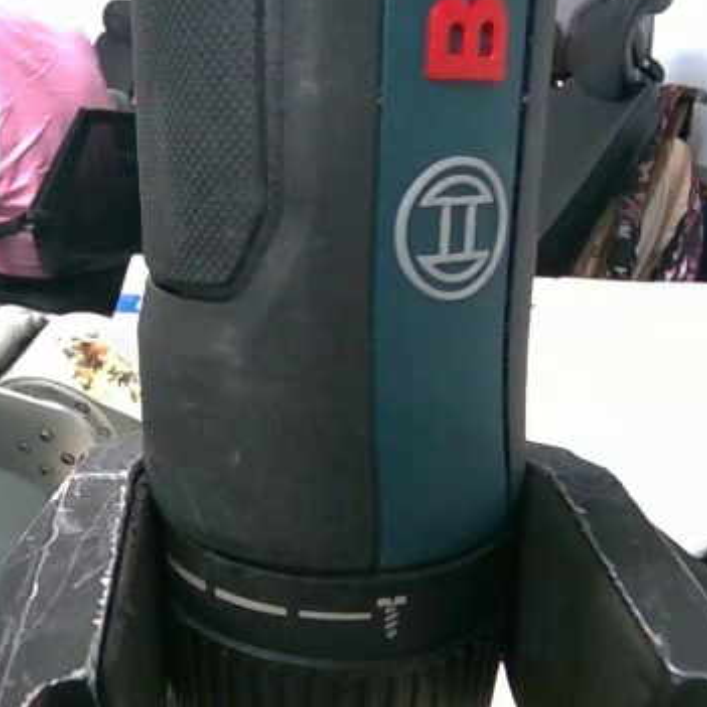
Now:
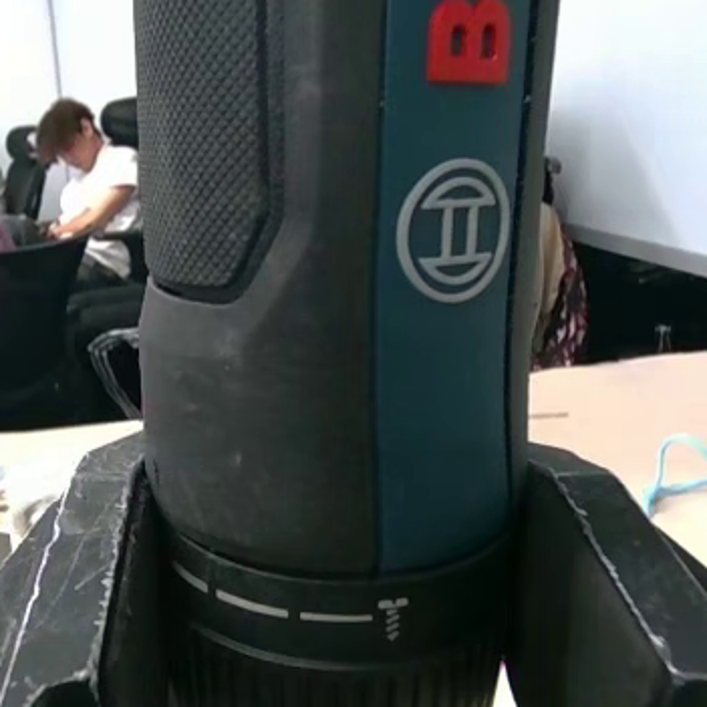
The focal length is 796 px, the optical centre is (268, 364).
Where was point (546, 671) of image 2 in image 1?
on the gripper
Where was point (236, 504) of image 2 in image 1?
on the gripper
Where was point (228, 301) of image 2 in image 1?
moved
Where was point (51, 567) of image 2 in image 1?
on the gripper
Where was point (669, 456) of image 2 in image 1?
out of view
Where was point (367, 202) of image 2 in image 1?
moved
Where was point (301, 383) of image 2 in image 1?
moved
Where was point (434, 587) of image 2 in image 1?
on the gripper
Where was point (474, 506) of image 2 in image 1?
on the gripper
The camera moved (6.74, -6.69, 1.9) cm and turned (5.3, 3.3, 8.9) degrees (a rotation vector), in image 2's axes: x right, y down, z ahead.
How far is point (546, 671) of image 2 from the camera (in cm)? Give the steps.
Match in image 1: it moves with the camera, so can't triangulate
Depth by eye ~ 7.3 cm
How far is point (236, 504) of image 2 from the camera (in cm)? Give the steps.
Match in image 1: it moves with the camera, so can't triangulate
Depth by eye ~ 6.8 cm
